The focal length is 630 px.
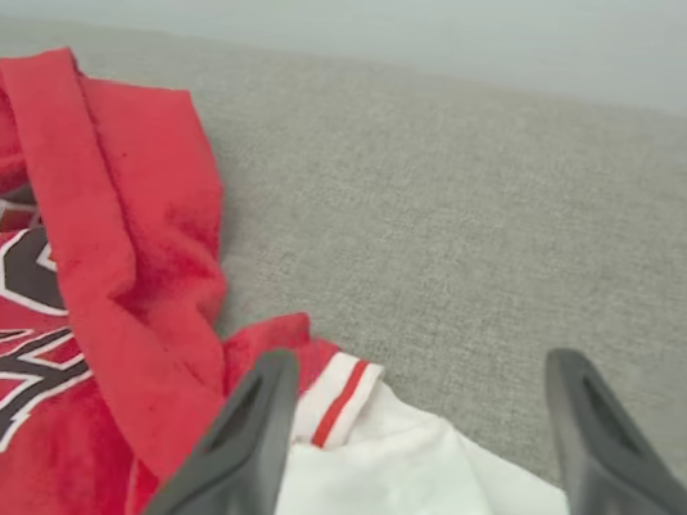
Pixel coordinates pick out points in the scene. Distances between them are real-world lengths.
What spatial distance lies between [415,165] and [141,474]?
7.27 inches

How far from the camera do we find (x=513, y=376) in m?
0.20

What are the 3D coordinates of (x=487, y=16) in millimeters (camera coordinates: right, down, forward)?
(120, -200, 535)

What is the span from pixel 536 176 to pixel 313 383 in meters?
0.16

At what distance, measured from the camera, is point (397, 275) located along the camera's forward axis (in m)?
0.24

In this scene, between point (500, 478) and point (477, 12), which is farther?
point (477, 12)

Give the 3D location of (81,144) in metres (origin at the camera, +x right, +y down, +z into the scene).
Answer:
(-0.094, -0.040, 0.245)

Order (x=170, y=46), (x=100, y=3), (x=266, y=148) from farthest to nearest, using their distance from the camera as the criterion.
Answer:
(x=100, y=3) > (x=170, y=46) > (x=266, y=148)

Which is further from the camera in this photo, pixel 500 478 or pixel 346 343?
pixel 346 343

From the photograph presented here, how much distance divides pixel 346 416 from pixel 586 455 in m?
0.10

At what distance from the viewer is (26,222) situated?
0.24 meters

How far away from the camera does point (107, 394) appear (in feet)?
0.56

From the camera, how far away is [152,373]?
0.568 feet

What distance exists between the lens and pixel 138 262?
0.709 ft

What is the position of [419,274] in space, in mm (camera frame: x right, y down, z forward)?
(29, 6, 236)

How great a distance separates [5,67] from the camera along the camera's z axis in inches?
10.71

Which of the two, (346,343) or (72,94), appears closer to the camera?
(346,343)

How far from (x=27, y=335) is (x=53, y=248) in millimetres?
29

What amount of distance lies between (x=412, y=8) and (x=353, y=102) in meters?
0.25

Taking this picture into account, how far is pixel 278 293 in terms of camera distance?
23.1cm

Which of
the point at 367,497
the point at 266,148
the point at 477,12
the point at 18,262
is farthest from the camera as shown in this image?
the point at 477,12

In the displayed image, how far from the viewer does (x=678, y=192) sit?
0.27 meters

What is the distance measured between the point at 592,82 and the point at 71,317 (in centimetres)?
47.8
